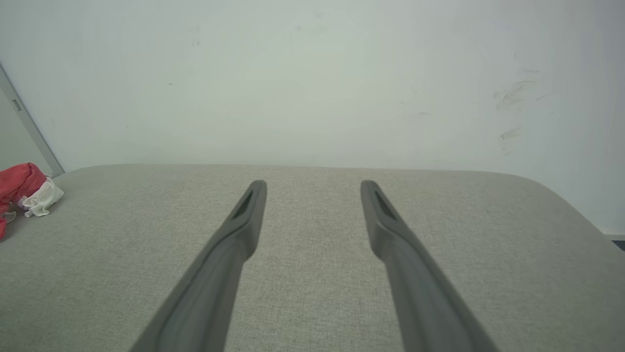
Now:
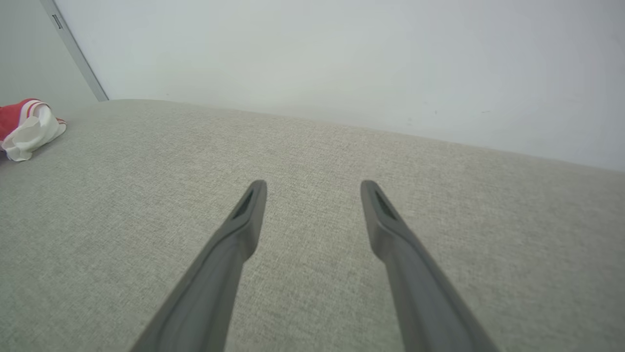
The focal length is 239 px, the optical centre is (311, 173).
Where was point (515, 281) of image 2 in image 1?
[335, 215]
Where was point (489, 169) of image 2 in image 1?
[340, 177]
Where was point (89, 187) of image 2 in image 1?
[114, 220]
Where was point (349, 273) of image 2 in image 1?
[270, 225]
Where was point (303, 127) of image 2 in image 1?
[244, 170]
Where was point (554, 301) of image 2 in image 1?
[348, 219]
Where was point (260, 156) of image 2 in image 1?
[220, 188]
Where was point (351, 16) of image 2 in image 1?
[266, 100]
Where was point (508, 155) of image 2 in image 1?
[353, 169]
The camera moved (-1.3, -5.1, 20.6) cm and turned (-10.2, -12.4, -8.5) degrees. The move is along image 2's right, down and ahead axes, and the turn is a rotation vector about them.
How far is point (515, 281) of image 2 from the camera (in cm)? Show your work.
In image 1: (335, 215)
Lens distortion: too large to triangulate
Depth ≈ 13.0 cm
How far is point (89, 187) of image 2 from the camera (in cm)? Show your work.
In image 1: (114, 220)
Lens distortion: too large to triangulate
Depth ≈ 22.2 cm
